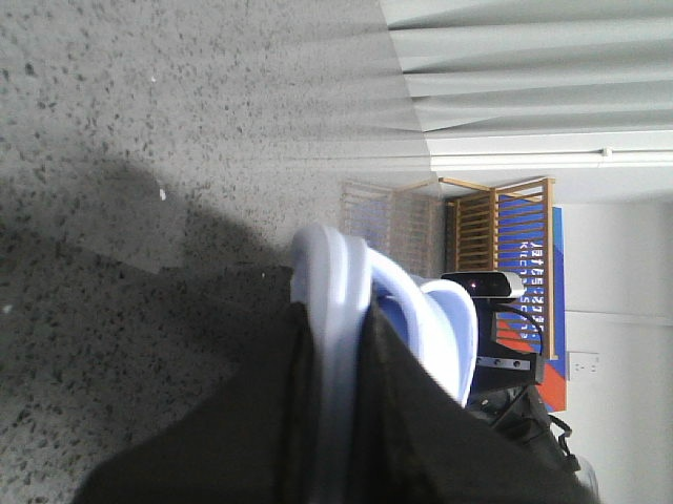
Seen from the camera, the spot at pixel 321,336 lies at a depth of 4.4 inches.
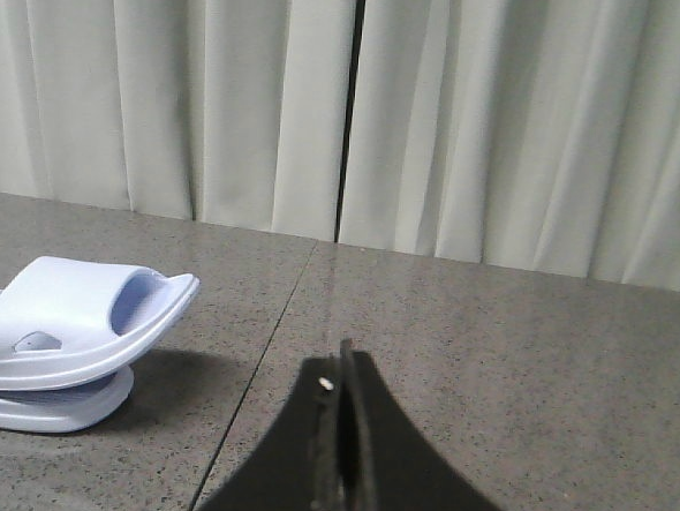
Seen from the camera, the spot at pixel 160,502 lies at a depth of 13.6 inches.
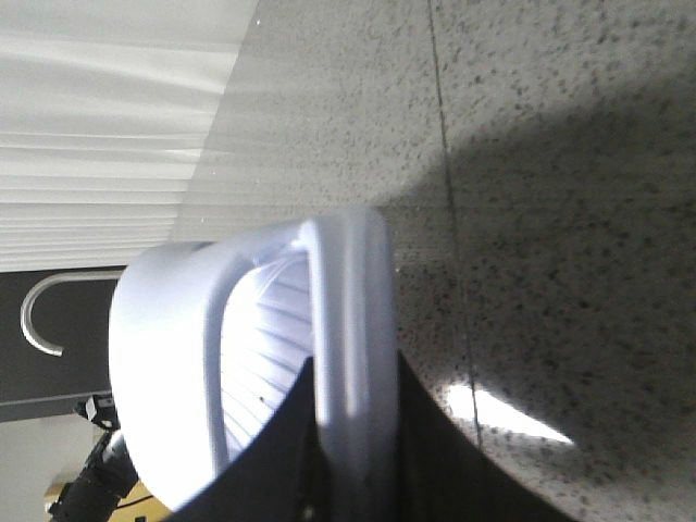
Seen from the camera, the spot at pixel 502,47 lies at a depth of 7.5 inches.
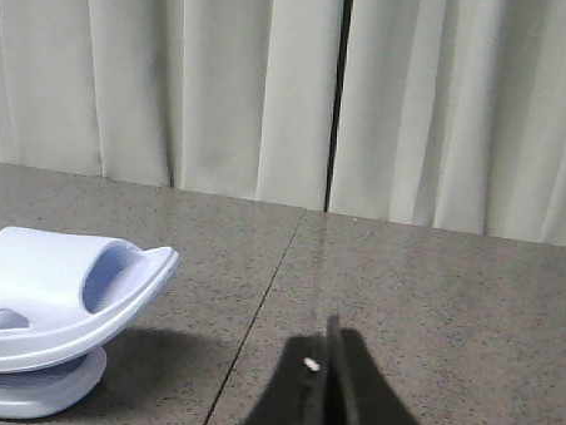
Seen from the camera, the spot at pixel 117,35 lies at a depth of 28.4 inches.
